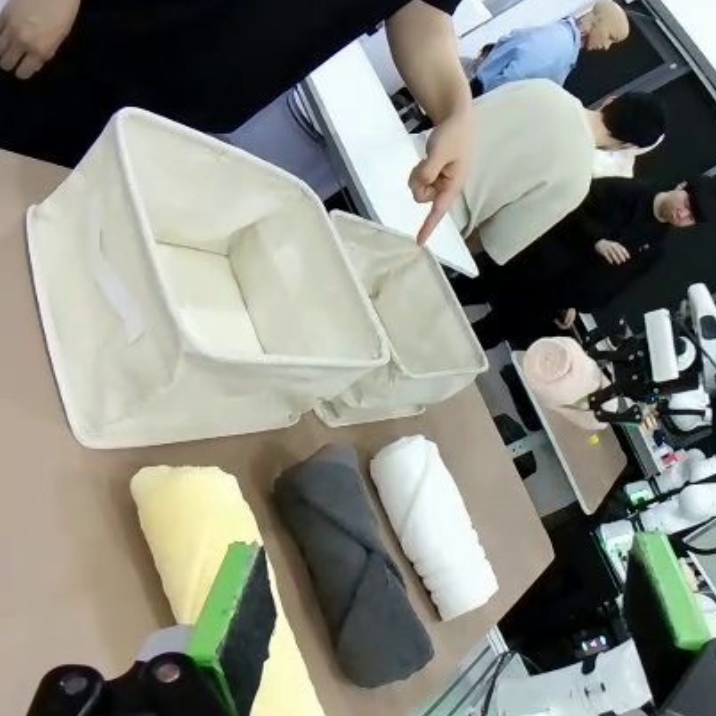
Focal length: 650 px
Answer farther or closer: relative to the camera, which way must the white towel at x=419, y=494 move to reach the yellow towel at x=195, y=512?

Closer

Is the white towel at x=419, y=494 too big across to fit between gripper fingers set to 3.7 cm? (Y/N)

Y

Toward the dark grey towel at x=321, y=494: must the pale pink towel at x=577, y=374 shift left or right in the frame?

Left

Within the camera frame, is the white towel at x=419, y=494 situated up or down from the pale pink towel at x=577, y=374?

Down

